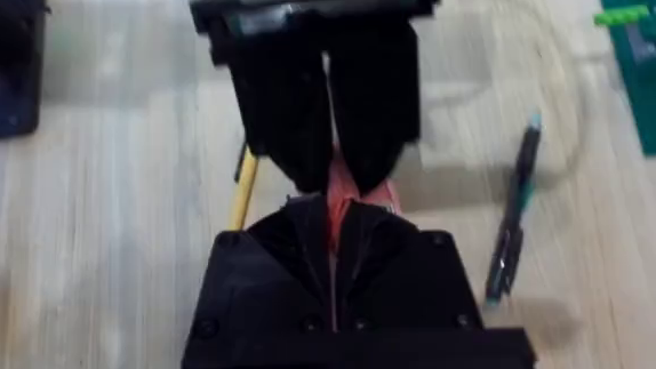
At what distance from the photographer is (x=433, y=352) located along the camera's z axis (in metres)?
0.10

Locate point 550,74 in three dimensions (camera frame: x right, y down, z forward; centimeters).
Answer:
(17.4, -8.6, 32.4)

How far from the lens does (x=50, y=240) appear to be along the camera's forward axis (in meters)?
0.35

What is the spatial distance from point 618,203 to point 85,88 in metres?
0.45

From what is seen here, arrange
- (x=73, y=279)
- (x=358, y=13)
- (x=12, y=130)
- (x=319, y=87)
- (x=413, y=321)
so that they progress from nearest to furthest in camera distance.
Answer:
(x=413, y=321)
(x=358, y=13)
(x=319, y=87)
(x=73, y=279)
(x=12, y=130)

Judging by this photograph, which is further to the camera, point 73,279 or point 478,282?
point 73,279

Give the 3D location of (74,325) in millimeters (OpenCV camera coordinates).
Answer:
(-202, 112, 337)

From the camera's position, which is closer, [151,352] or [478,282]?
[478,282]

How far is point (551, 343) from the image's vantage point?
0.29 meters

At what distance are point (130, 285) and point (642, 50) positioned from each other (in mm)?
405

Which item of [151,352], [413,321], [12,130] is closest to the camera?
[413,321]

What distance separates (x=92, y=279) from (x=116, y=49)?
206 mm

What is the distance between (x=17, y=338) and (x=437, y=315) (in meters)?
0.37

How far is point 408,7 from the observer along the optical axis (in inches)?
6.48

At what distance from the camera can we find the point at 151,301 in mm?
333

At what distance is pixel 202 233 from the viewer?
13.30 inches

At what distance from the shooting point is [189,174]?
34.9cm

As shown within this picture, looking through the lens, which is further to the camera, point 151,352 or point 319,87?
point 151,352

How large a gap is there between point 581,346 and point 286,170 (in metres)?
0.23

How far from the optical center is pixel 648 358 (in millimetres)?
278

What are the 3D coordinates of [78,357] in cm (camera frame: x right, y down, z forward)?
(-19.6, 13.5, 33.2)

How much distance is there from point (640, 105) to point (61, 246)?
18.57 inches

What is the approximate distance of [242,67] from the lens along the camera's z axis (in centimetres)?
18.6
